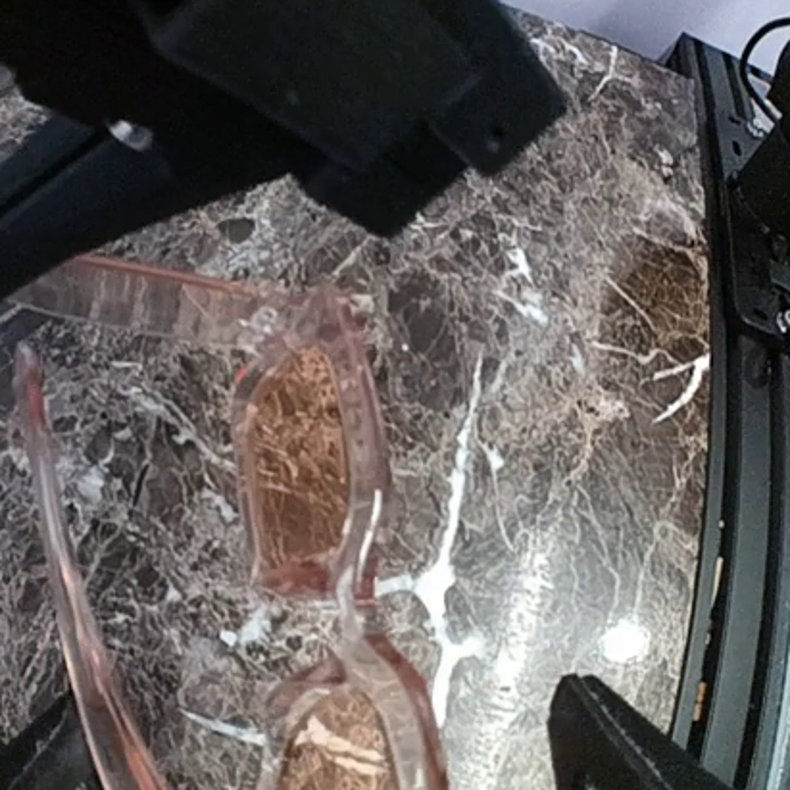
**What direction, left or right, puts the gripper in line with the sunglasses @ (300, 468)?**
left

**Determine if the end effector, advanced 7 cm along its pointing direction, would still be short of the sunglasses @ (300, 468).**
Yes.

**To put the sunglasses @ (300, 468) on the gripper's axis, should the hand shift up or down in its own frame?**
Down.

